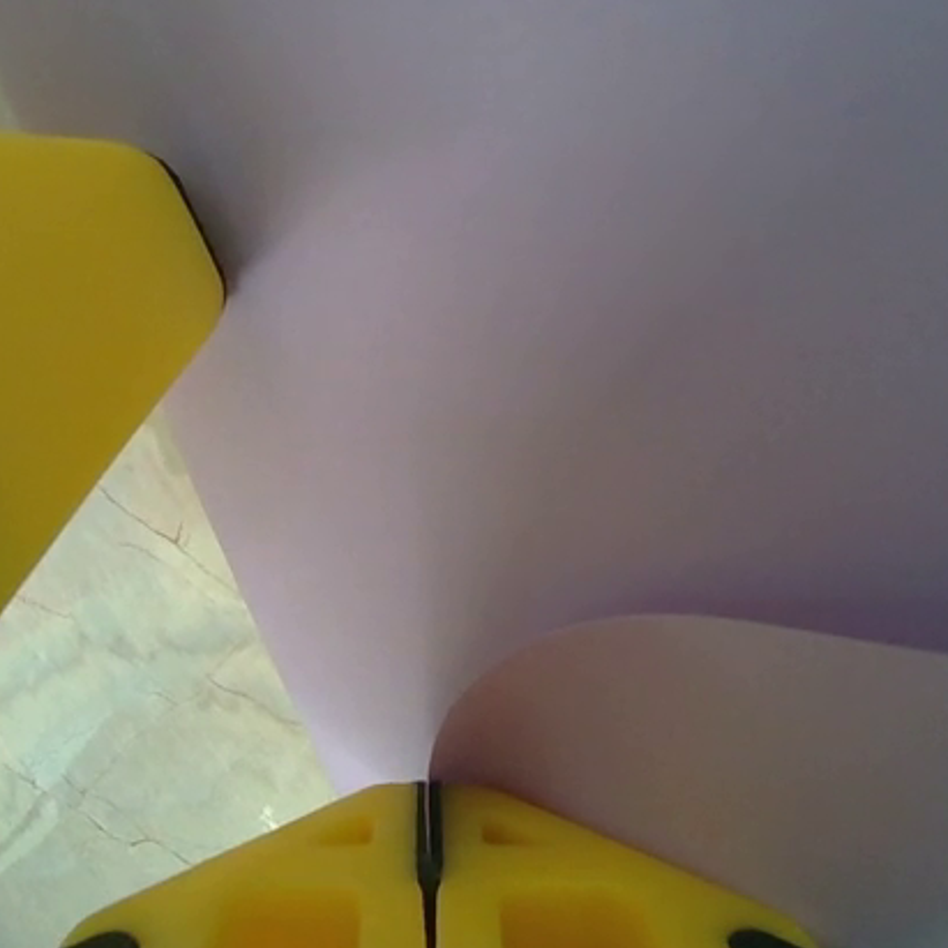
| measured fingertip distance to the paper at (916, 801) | 5 centimeters |
